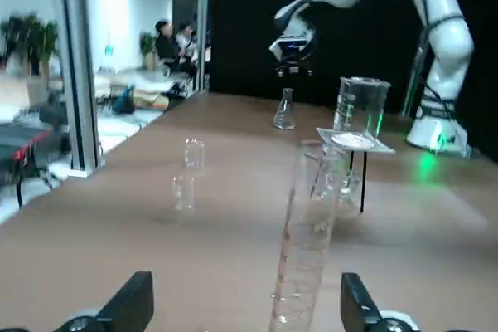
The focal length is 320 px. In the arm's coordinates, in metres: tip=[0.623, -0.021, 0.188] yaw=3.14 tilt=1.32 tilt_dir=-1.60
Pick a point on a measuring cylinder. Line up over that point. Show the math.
Measuring cylinder: at (301, 260)
Where the gripper would land: below the picture
Offset right in the picture ≈ 0.032 m
Offset up in the picture ≈ 0.048 m
Picture right, in the arm's axes = (cos(yaw), sin(yaw)) = (cos(3.14), sin(3.14)) = (-1.000, 0.002)
Picture up, in the arm's axes = (-sin(yaw), cos(yaw)) = (-0.002, -1.000)
Move = offset right × picture right + offset up × picture up = 0.032 × (-1.000, 0.002) + 0.048 × (-0.002, -1.000) = (-0.032, -0.048) m
Target = tip + move = (0.623, -0.021) + (-0.032, -0.048) = (0.591, -0.069) m
Length of the move = √((-0.032)² + (-0.048)²) = 0.058 m
Lined up to begin with (within 0.02 m)? 0.058 ≥ 0.02, so no
